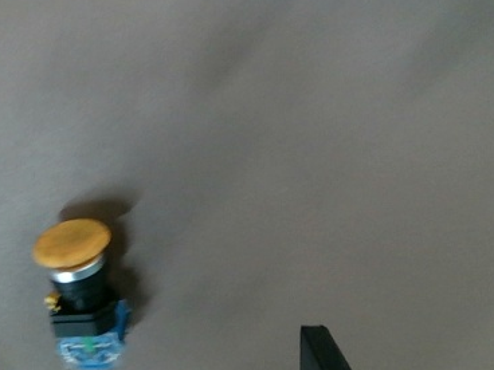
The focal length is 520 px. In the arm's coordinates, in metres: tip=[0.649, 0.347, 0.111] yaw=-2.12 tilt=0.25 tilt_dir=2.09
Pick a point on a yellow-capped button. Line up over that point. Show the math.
Yellow-capped button: pixel (73, 243)
Where the gripper would land: (184, 193)
Offset right in the image ≈ -0.053 m
Offset up in the image ≈ -0.017 m
Image right, in the arm's axes = (cos(yaw), sin(yaw)) = (cos(-2.12), sin(-2.12)) = (-0.522, -0.853)
Image up, in the arm's axes = (-sin(yaw), cos(yaw)) = (0.853, -0.522)
Move = offset right * image right + offset up * image up = -0.053 * (-0.522, -0.853) + (-0.017) * (0.853, -0.522) = (0.013, 0.054) m
Target = tip + move = (0.649, 0.347) + (0.013, 0.054) = (0.662, 0.401) m
Distance to move = sqrt(0.013^2 + 0.054^2) = 0.056 m
Lined up already (within 0.02 m)? 0.056 >= 0.02, so no
